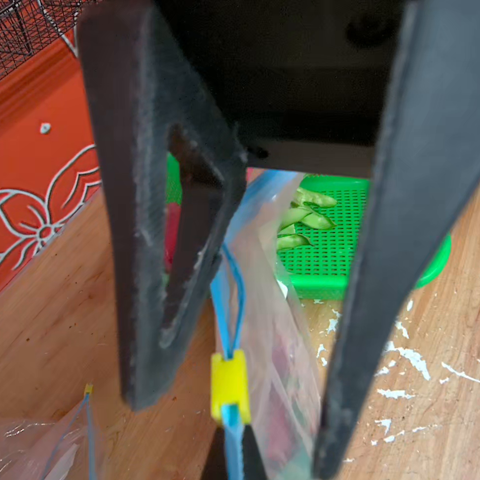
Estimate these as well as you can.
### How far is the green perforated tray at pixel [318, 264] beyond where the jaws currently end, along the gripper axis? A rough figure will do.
~34 centimeters

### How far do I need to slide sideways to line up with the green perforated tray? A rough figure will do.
right: 12 centimeters

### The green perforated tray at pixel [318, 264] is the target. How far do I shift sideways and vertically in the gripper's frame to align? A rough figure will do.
right: 12 centimeters, then down: 13 centimeters

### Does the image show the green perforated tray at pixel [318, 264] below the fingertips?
no

